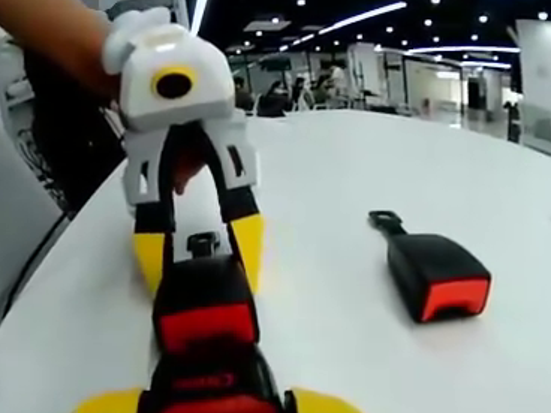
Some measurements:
**I'm trying to tell which is farther from the camera, the point at (291, 135) or the point at (437, 111).**
the point at (437, 111)

**Quick one: depth of the point at (69, 304)?**
7.3 in

**From the camera, how far is the point at (48, 294)?**
7.8 in

**How far back from the lens is the point at (337, 208)?**
13.0 in

**The point at (180, 111) or the point at (99, 382), farther from camera?**
the point at (180, 111)

